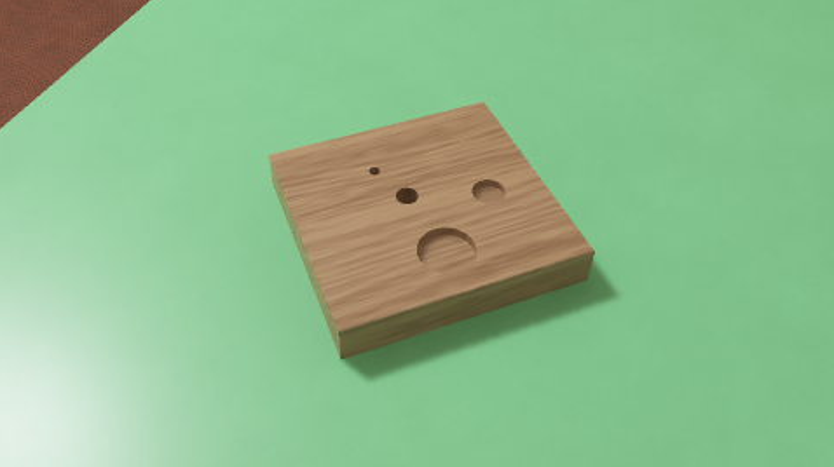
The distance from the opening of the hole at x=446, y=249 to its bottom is 0.2 in.
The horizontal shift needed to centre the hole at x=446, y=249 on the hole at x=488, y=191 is 1.7 in.
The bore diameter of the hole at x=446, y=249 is 1.1 in.
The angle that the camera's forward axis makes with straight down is 42°.
